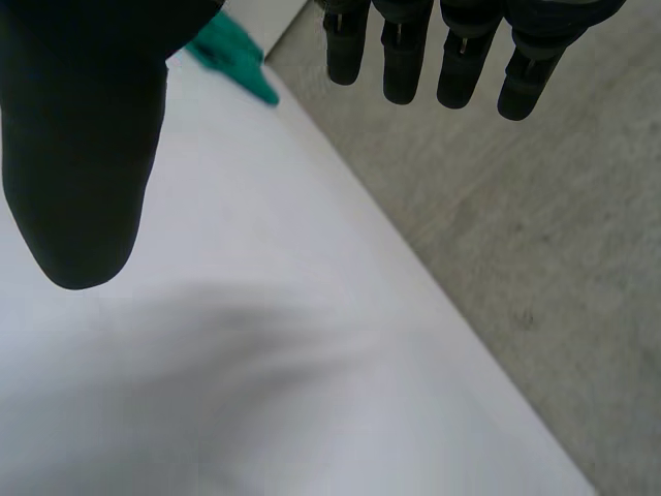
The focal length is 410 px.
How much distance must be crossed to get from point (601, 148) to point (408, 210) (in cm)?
29.1

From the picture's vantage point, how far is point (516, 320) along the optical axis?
590 millimetres

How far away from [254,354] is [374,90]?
2.142 ft

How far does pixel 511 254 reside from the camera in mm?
604

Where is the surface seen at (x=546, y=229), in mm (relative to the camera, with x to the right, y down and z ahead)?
(315, -21, 580)

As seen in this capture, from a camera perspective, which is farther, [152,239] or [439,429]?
[439,429]

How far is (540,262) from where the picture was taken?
1.902 feet

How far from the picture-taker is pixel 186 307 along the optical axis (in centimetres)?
23.5

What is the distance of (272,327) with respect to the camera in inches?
10.87

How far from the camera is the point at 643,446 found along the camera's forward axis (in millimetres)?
493

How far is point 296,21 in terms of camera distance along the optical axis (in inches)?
35.92

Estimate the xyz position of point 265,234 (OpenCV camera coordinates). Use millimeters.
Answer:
(-54, -9, 358)

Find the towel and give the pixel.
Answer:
(232, 47)

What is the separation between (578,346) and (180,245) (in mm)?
532

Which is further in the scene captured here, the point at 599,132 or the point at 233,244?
the point at 599,132

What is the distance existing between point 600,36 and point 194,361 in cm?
67.5

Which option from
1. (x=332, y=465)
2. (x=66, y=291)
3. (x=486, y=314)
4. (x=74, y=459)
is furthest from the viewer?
(x=486, y=314)

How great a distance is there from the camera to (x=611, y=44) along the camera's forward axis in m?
0.557
